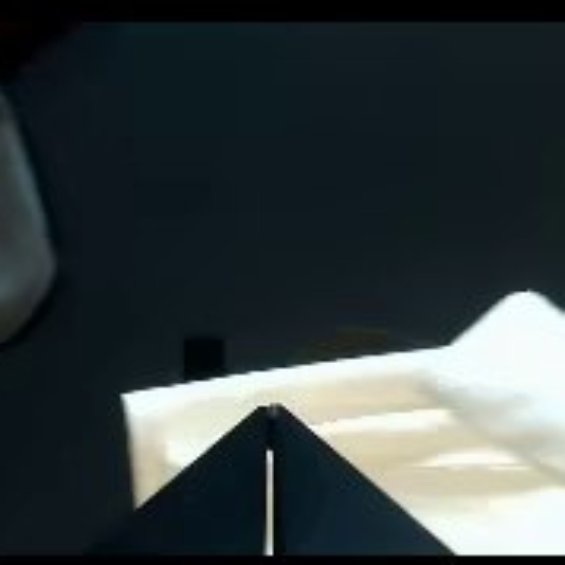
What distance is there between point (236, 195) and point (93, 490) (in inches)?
6.71

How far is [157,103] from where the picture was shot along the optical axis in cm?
40.8

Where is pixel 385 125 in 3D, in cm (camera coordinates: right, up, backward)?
(5.5, 8.5, -41.5)

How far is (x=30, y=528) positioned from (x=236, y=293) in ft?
0.52

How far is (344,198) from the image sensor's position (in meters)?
0.41

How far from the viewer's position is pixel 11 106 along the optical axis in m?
0.40

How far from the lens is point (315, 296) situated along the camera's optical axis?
40.3 cm

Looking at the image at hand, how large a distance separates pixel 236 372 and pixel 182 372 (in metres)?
0.03

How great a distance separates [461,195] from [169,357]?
0.18m

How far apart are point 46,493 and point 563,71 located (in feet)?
1.17

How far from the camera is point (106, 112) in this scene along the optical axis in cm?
40.6

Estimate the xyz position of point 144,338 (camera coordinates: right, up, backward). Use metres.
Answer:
(-0.072, -0.029, -0.396)

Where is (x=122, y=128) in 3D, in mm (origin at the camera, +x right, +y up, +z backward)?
(-85, 82, -406)

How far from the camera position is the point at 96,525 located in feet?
1.26

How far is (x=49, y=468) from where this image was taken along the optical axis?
1.265 feet

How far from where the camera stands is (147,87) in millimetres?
409

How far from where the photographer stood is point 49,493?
0.38 meters
